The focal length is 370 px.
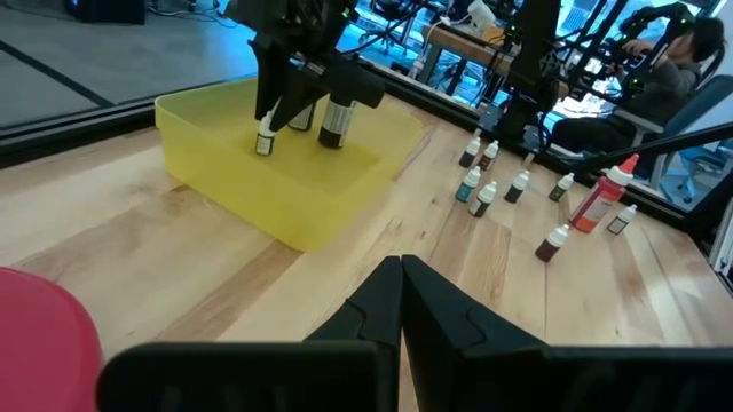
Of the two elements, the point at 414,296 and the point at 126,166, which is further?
the point at 126,166

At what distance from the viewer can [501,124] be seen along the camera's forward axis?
27.66 inches

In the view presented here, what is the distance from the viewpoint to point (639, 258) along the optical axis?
1.707 ft

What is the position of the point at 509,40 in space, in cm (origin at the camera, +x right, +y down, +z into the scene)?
(68.7, -82.9, 180.6)

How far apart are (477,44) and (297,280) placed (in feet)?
6.25

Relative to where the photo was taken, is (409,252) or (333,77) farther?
(409,252)

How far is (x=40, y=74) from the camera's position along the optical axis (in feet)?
6.54

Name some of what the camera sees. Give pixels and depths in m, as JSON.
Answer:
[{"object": "shallow yellow tray", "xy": [223, 172], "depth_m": 0.310}]

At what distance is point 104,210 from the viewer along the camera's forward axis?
286 mm

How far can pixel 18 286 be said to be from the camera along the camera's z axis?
0.636ft

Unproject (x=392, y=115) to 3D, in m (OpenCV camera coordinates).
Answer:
(0.030, -0.123, 0.484)

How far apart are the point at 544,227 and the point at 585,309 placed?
5.63 inches

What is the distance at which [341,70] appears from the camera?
33.7 centimetres

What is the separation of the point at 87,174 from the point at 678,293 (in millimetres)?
673

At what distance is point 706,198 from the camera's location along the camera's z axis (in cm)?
64.2

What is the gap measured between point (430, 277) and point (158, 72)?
114.98 inches

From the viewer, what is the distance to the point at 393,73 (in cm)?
85.2

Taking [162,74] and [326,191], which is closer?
[326,191]
